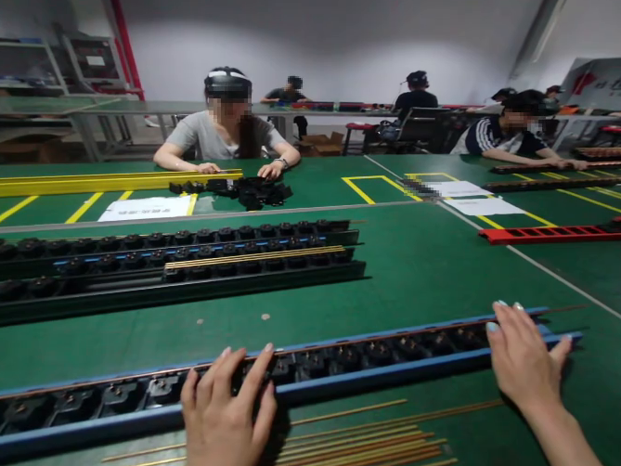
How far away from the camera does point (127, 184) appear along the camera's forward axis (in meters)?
0.95

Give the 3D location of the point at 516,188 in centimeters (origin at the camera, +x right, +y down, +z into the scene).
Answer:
(80.7, -23.6, 112.3)

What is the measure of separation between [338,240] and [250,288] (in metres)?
0.24

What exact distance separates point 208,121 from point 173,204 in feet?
2.05

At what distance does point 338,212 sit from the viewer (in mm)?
831

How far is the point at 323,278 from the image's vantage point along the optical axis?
56.9 cm

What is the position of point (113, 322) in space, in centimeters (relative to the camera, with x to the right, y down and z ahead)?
(-32.1, 18.9, 50.5)

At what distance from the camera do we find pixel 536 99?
54.34 inches

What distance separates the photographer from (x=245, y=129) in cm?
126.8

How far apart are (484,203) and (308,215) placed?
61.8 centimetres

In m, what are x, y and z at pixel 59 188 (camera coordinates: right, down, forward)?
(-0.811, -0.191, 0.908)

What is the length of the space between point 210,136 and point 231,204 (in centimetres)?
65.7

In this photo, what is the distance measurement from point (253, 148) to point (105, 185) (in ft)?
2.18

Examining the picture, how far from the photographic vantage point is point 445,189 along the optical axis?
3.508 feet

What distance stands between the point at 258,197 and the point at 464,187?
0.79 metres

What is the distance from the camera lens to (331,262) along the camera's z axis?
1.871 ft

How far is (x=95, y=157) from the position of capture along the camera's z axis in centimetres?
338.7

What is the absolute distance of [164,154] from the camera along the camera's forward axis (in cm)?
115.6
